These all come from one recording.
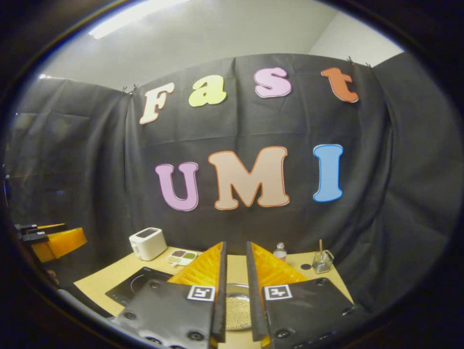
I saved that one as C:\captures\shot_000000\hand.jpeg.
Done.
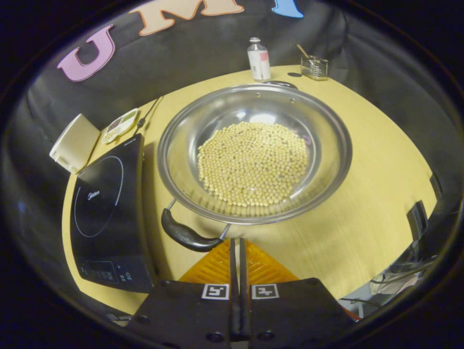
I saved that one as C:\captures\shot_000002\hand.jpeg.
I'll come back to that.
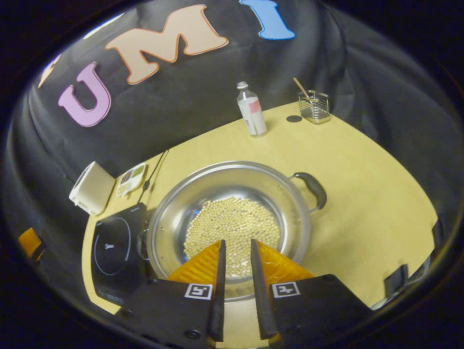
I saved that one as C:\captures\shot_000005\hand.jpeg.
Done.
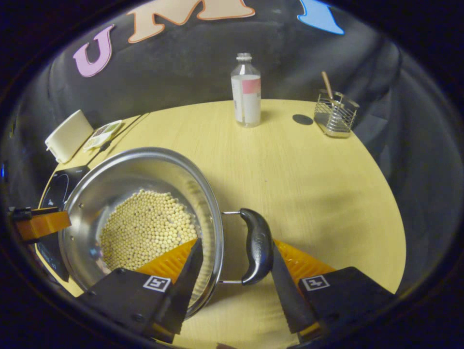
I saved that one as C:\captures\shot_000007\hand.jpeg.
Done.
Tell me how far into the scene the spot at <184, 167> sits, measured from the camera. 16.2 centimeters
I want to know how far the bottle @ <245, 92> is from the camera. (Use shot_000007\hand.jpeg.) 26.1 centimeters
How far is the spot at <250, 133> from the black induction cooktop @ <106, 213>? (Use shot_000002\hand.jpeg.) 30.3 centimeters
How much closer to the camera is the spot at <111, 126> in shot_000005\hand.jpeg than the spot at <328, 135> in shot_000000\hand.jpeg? 17.9 centimeters
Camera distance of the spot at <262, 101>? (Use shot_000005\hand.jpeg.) 53.3 centimeters
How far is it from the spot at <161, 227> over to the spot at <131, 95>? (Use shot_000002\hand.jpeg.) 57.3 centimeters
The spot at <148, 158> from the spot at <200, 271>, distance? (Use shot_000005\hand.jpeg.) 65.5 centimeters
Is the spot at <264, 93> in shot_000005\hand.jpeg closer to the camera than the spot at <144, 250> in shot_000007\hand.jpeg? nope
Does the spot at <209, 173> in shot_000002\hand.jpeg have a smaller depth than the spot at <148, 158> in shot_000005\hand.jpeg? yep
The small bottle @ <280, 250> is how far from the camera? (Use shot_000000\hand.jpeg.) 55.1 centimeters
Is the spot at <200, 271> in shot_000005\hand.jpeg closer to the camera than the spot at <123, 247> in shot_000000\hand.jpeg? yep
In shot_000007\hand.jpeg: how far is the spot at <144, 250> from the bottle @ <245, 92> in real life 34.9 centimeters
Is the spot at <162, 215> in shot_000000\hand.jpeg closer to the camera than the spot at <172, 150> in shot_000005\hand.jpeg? nope
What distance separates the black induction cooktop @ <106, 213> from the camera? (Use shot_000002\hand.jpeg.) 19.2 centimeters
